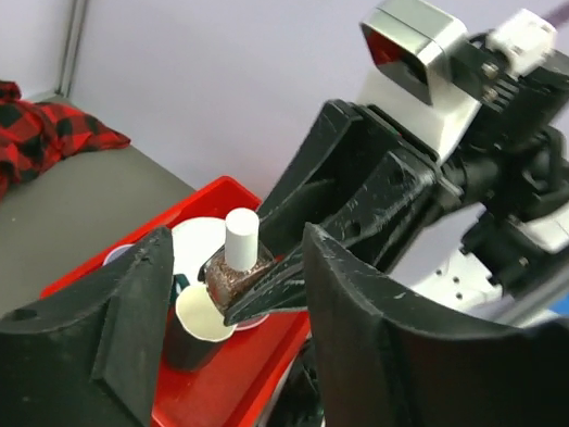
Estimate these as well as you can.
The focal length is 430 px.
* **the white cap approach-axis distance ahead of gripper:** 3 cm.
